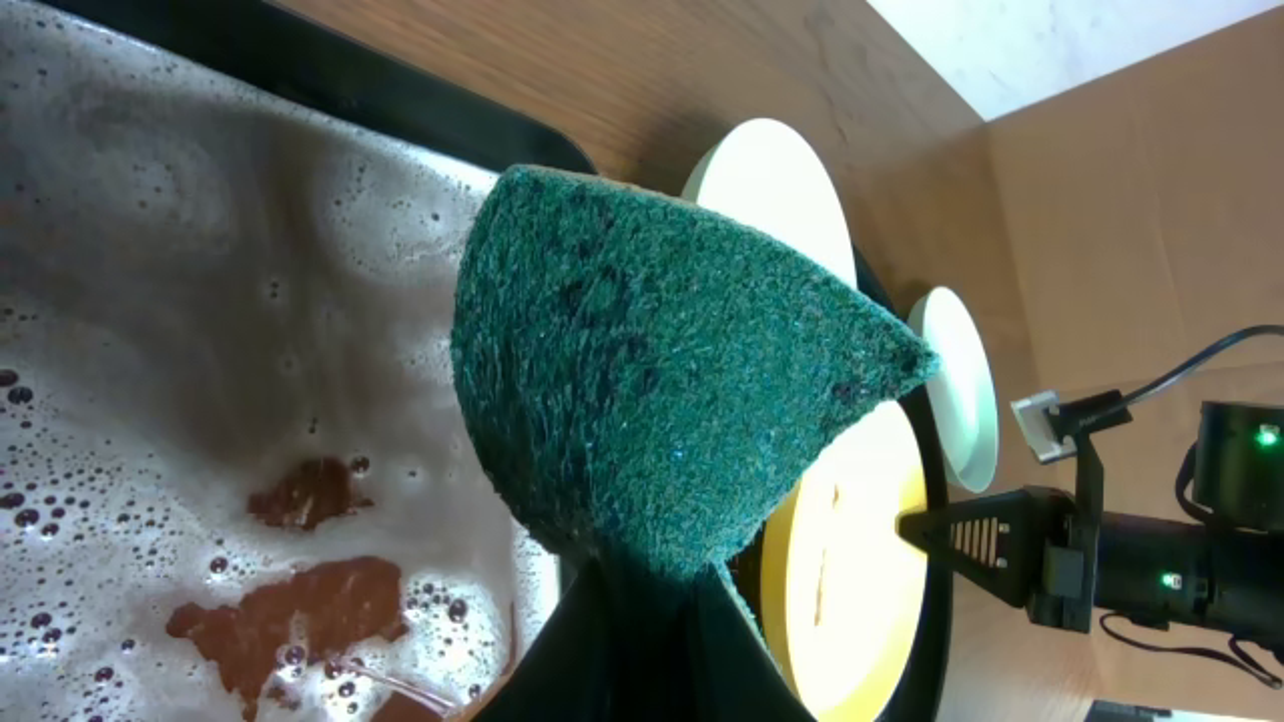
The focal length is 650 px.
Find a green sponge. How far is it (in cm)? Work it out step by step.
Pixel: (671, 359)
Edge pixels: (455, 311), (815, 455)
Size in pixels = sqrt((815 - 455)^2 + (455 - 311)^2) = 388 px
True size ≈ 5.6 cm
Depth = focal length * true size / size in pixels = 650 * 5.6 / 388 = 9.4 cm
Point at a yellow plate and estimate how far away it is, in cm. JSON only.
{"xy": [845, 572], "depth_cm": 39.2}
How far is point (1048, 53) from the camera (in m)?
0.802
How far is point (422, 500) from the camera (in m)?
0.206
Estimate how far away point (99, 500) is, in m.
0.148
